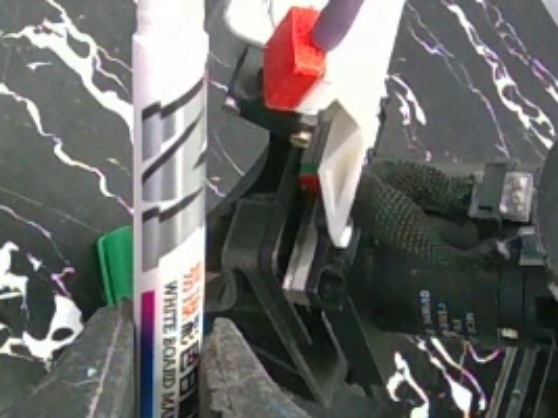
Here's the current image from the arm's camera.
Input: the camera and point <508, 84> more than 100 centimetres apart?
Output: no
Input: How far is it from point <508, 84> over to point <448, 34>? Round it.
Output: about 7 centimetres
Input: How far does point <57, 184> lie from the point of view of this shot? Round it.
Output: about 35 centimetres
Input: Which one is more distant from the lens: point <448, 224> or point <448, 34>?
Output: point <448, 34>
